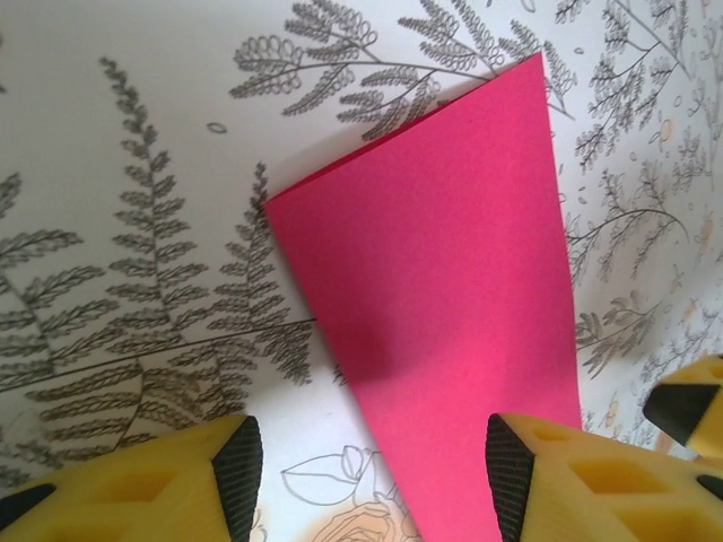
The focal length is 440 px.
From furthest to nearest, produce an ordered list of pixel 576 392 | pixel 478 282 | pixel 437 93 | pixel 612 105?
pixel 576 392 > pixel 612 105 > pixel 478 282 > pixel 437 93

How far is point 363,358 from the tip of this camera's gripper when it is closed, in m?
0.020

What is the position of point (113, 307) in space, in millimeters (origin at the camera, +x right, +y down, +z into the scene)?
(-42, 6, 73)

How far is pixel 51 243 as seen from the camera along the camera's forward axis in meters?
0.066

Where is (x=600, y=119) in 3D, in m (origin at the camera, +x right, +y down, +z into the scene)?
(0.081, -0.053, 0.150)

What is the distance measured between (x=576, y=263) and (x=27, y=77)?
0.164 metres

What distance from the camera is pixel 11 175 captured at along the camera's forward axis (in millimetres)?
62

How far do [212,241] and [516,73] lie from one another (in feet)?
0.301

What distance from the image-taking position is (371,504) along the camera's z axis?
12.4 cm

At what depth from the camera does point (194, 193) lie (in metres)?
0.077

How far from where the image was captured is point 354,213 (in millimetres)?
97

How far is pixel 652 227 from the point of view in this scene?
0.197m

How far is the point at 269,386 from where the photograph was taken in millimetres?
95

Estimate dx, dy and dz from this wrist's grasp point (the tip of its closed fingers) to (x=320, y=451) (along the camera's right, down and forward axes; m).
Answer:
(-0.013, 0.010, 0.014)

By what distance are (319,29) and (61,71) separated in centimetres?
4.4

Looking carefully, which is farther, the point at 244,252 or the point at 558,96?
the point at 558,96

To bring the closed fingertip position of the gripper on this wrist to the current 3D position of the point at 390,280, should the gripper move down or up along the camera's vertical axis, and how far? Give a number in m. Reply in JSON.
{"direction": "up", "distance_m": 0.032}

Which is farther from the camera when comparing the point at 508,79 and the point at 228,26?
the point at 508,79

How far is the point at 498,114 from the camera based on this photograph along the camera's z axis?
11.8 cm

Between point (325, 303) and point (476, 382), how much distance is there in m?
0.065

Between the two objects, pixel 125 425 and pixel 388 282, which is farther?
pixel 388 282

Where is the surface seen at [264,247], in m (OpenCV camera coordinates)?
(-0.020, -0.005, 0.087)

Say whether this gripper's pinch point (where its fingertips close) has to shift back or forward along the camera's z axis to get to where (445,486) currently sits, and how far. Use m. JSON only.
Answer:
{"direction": "forward", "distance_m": 0.048}

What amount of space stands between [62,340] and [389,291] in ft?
0.219

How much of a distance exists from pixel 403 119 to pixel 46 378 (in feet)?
0.279

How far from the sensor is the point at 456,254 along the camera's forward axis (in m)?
0.120

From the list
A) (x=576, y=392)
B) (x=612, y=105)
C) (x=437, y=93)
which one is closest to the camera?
(x=437, y=93)
